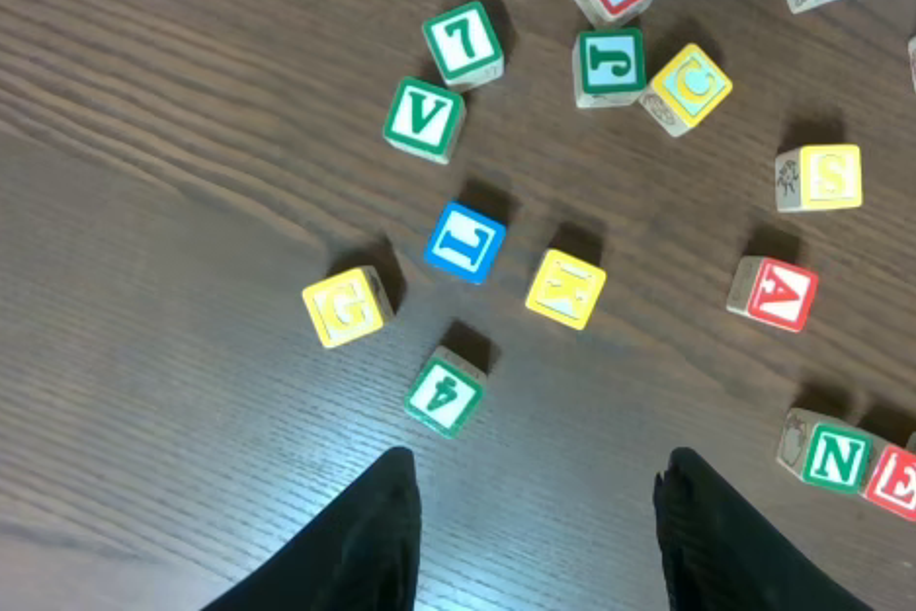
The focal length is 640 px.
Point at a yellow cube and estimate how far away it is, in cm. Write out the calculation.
Location: (571, 280)
Edge pixels: (535, 276), (596, 302)
Size in the image = sqrt((596 - 535)**2 + (302 - 276)**2) = 66 px
Actual size ~ 3.1 cm
Depth = focal length * actual size / size in the image = 640 * 3.1 / 66 = 30.1 cm
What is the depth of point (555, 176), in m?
0.328
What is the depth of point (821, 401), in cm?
33.6
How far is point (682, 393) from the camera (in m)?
0.333
